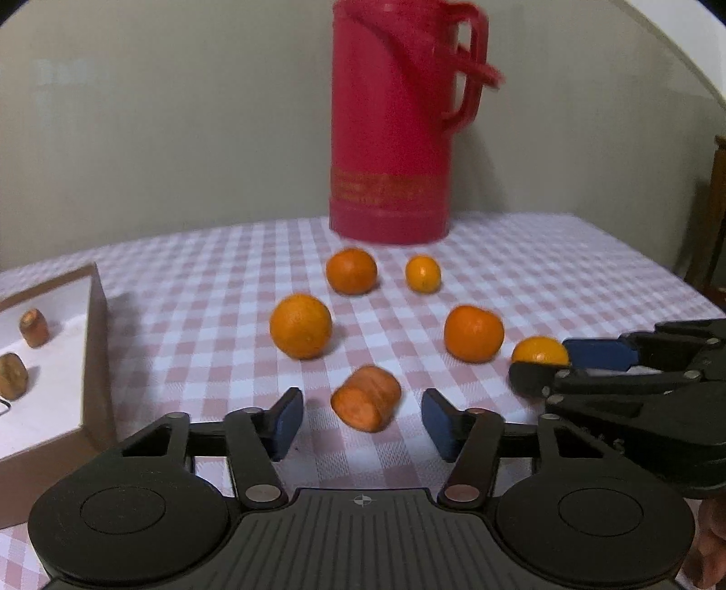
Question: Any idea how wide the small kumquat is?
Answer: 0.030 m

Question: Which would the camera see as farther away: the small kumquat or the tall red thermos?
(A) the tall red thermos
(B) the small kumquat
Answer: (A) the tall red thermos

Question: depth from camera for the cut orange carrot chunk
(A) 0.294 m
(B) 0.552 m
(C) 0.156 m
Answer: (C) 0.156 m

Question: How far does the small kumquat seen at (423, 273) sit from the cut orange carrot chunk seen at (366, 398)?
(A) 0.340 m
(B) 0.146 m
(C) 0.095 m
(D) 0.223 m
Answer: (B) 0.146 m

